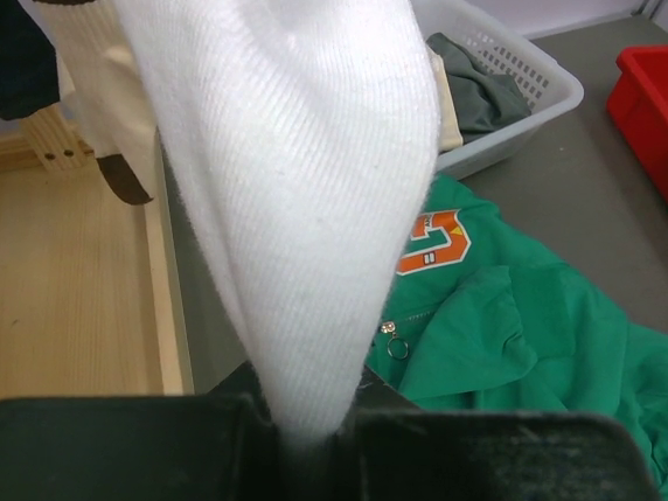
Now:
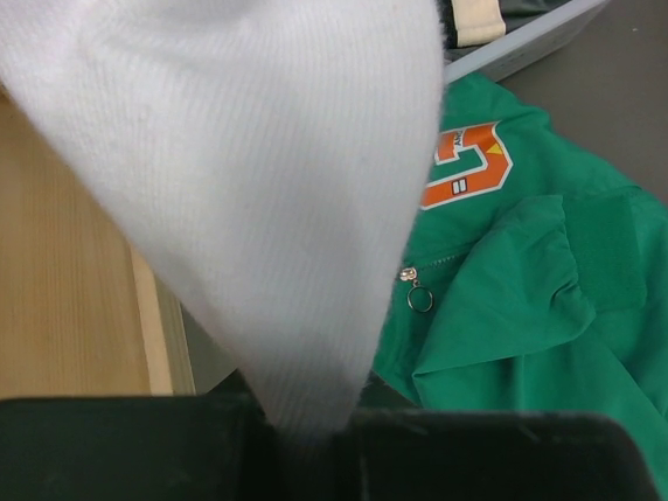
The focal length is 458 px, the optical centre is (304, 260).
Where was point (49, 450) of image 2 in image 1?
on the gripper
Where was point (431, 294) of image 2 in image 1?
[406, 344]
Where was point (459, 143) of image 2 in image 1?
[429, 224]
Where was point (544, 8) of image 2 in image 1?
[492, 128]
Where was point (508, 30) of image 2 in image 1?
[465, 142]
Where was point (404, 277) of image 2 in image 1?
[384, 329]
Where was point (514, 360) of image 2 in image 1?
[475, 393]
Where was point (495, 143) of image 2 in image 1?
[457, 226]
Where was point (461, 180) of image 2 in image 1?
[431, 253]
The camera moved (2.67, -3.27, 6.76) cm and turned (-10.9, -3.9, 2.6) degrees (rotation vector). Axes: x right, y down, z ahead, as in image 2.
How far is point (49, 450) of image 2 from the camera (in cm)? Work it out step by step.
In image 1: it moves with the camera, so can't triangulate
Estimated depth ≈ 3.2 cm
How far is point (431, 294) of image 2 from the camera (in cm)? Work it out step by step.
In image 1: (406, 344)
Lens distortion: small
Corrected for the turn = (406, 344) rotated by (10.9, 3.9, -2.6) degrees = (439, 251)
Shift in y = 251 - 294 = -43 px
Pixels from centre = 251 - 260 = -9 px
Depth = (focal length · move down - pixels from centre · move ahead) / shift = (458 · (-3.27) - (-9) · 6.76) / (-43) = (-1497.66 - (-60.84)) / (-43) = -1436.82 / (-43) = 33.4 cm
